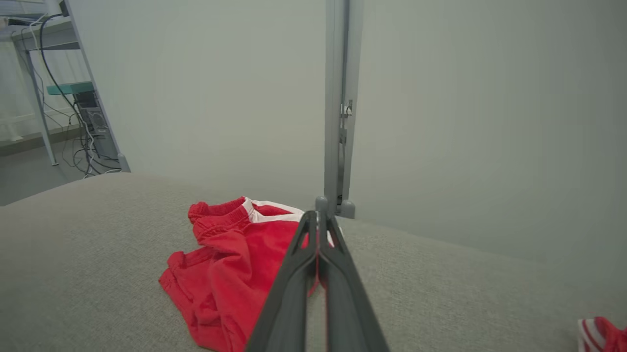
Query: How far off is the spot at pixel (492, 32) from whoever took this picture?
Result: Somewhere near 38.7cm.
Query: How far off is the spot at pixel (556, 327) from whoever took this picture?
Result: Somewhere near 20.3cm.
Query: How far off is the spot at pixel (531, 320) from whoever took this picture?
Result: Somewhere near 21.0cm.
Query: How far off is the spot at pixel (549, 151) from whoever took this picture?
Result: Somewhere near 41.5cm.
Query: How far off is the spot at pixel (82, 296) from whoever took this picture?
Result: Somewhere near 23.0cm.
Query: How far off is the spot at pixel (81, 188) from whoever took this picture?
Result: Somewhere near 49.3cm.
